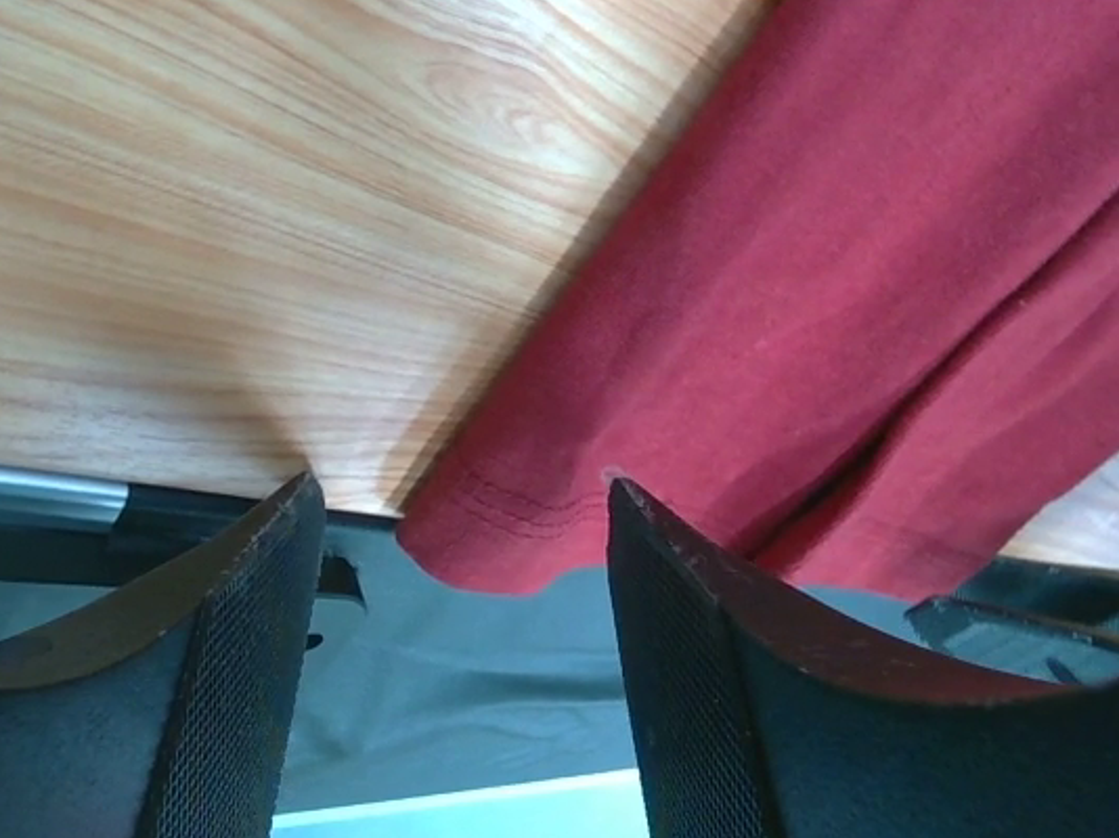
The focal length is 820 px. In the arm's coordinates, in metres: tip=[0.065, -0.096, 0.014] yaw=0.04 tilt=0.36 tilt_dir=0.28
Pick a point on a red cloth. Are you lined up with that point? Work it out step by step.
Red cloth: pixel (843, 338)
Spot straight below the gripper: (461, 490)
Gap right in the picture ≈ 0.083 m
Gap up in the picture ≈ 0.009 m
Picture right, in the arm's axes = (cos(yaw), sin(yaw)) = (cos(0.04), sin(0.04)) = (0.999, 0.040)
Picture up, in the arm's axes = (-sin(yaw), cos(yaw)) = (-0.040, 0.999)
Move = gap right × picture right + gap up × picture up = 0.083 × (0.999, 0.040) + 0.009 × (-0.040, 0.999) = (0.083, 0.012) m
Target = tip + move = (0.065, -0.096) + (0.083, 0.012) = (0.148, -0.084) m
Length of the move = √(0.083² + 0.012²) = 0.084 m
Lined up (within 0.02 m)? 0.084 ≥ 0.02, so no
